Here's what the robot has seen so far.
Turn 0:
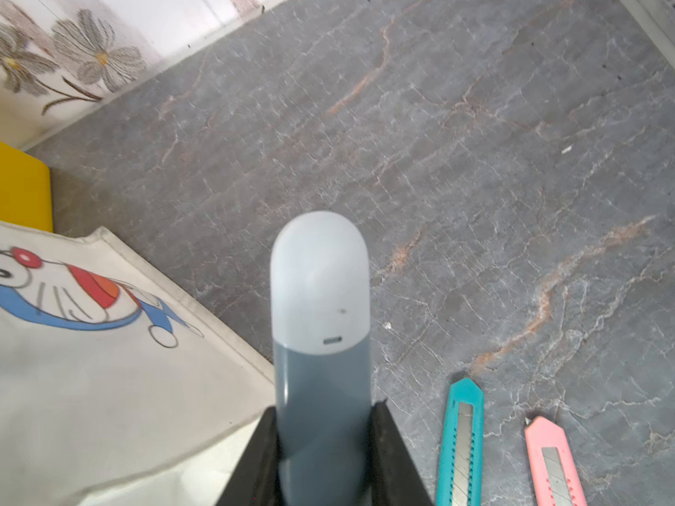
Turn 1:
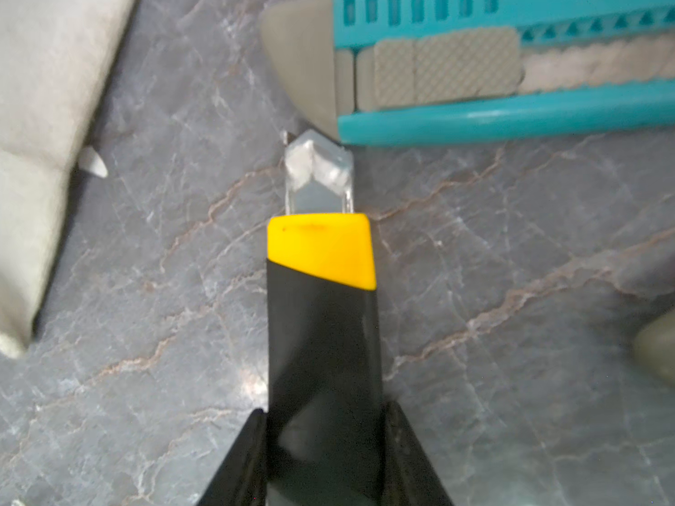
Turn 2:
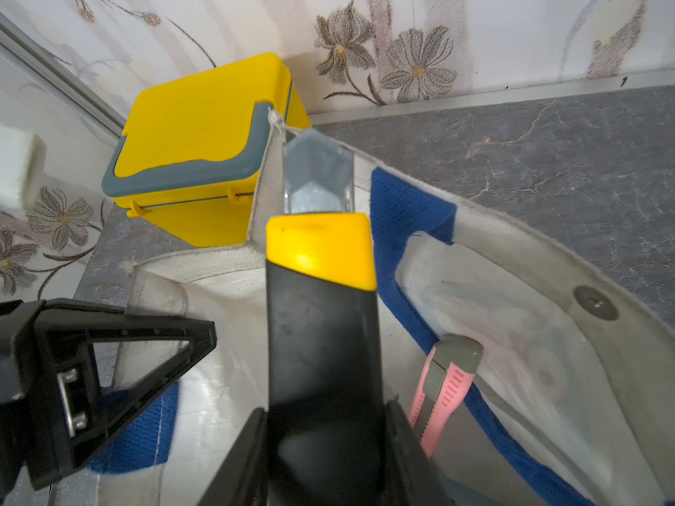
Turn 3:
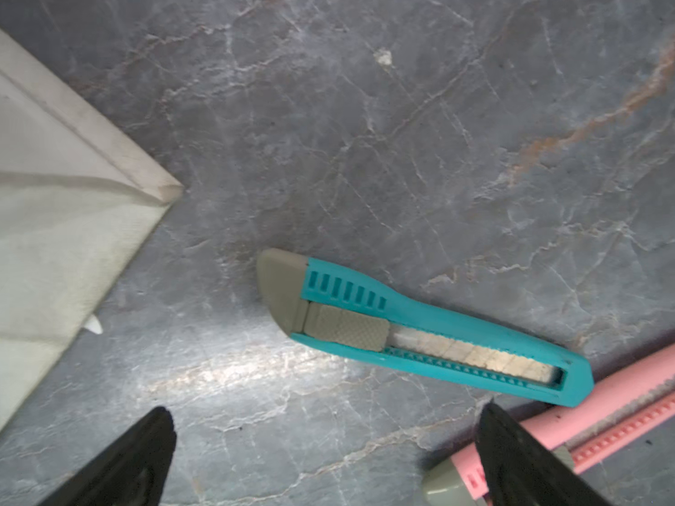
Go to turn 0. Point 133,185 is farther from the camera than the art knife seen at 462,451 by 15.0 cm.
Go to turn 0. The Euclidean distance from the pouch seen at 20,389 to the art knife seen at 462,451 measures 26.9 cm.
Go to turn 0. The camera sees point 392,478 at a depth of 6.9 cm.
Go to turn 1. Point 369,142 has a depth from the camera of 8.2 cm.
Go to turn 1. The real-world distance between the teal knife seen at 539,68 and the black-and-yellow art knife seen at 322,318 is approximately 7.6 cm.
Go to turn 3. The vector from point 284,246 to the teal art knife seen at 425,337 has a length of 7.5 cm.
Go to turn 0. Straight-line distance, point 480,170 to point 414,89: 10.5 cm.
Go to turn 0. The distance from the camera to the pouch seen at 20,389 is 12.5 cm.
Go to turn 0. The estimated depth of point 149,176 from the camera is 38.1 cm.
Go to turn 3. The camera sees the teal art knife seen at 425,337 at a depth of 14.2 cm.
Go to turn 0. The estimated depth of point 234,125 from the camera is 36.5 cm.
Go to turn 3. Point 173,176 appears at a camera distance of 12.5 cm.
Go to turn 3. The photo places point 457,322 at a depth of 13.7 cm.
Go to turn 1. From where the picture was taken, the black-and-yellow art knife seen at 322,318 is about 8.1 cm away.
